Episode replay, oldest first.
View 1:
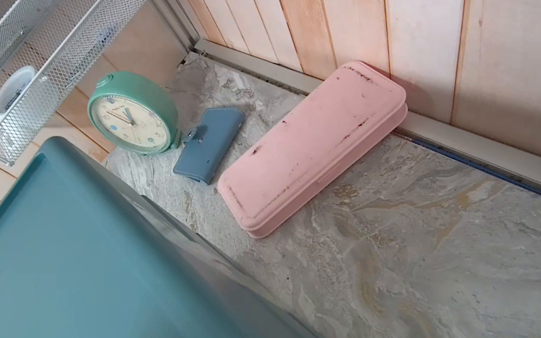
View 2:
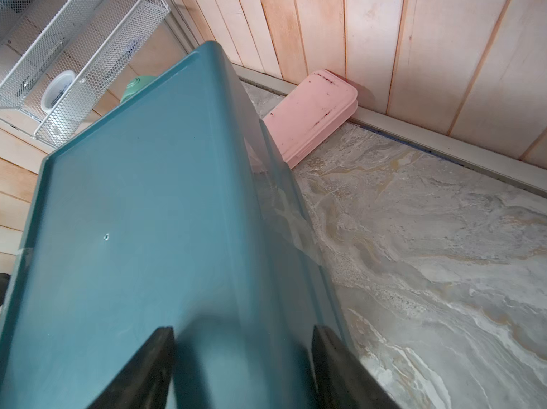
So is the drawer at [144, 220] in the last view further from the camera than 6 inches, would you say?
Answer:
nope
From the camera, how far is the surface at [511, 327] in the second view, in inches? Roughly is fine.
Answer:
It's 9 inches away.
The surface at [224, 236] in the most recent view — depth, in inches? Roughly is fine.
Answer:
The camera is 4 inches from the surface at [224, 236] in the most recent view.
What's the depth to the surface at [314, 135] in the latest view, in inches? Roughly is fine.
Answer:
14 inches from the camera.
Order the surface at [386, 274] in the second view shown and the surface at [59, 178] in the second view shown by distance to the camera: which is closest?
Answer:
That would be the surface at [59, 178] in the second view shown.
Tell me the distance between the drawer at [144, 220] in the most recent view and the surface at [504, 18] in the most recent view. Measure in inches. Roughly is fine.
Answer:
I get 12 inches.
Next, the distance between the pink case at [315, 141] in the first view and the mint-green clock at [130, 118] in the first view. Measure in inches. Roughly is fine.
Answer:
11 inches
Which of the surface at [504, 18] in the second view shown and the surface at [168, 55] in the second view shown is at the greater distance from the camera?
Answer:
I think the surface at [168, 55] in the second view shown.
